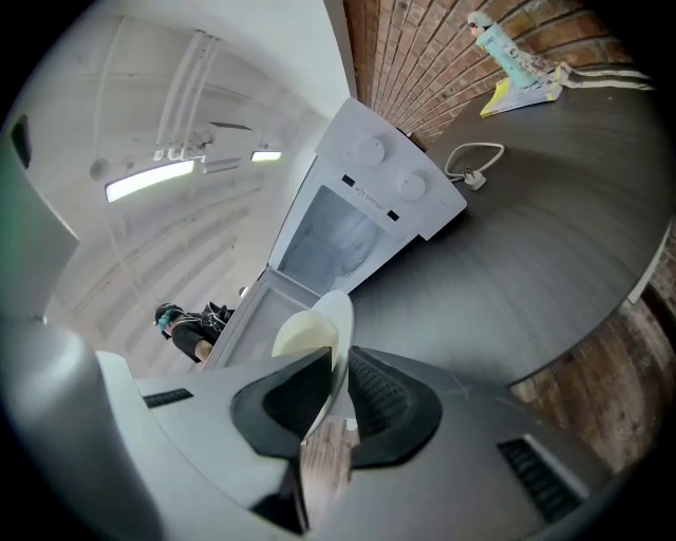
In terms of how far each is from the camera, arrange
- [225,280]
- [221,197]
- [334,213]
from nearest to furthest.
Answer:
[334,213]
[221,197]
[225,280]

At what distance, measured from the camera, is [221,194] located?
3030 mm

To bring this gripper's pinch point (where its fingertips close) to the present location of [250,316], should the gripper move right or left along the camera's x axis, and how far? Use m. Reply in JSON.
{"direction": "left", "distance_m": 0.213}

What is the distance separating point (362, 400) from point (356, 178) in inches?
10.45

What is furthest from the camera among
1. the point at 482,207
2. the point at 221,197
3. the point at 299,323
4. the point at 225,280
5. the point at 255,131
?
the point at 225,280

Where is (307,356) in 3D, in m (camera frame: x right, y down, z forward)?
(-0.019, 0.053, 0.088)

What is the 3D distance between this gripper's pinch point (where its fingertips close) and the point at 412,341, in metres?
0.152

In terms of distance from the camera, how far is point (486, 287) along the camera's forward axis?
5.76 inches

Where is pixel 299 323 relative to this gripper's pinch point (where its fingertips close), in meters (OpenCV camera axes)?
(-0.032, -0.001, 0.037)

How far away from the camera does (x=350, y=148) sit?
19.4 centimetres

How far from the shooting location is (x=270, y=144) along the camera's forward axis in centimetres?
304.0

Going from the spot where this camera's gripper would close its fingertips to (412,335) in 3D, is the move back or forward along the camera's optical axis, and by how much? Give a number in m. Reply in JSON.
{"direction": "forward", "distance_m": 0.101}

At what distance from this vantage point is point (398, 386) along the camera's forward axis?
6.0cm

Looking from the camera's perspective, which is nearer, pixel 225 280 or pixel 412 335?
pixel 412 335

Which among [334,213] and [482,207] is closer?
[482,207]

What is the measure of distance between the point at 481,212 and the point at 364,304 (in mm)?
297

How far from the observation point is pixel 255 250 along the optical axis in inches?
185.26

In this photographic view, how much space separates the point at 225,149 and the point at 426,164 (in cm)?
291.4

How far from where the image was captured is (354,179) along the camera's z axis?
0.228 m

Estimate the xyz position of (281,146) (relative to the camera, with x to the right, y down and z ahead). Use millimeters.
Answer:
(-1566, -3264, 3495)

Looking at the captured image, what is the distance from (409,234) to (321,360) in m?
0.285

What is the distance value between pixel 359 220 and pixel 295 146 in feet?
15.037

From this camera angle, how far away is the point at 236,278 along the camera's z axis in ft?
15.564

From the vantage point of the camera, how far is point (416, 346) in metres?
0.192

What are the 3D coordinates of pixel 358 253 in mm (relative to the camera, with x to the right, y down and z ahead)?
(54, -46, 467)

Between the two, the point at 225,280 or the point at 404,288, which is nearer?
the point at 404,288

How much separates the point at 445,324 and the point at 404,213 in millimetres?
181
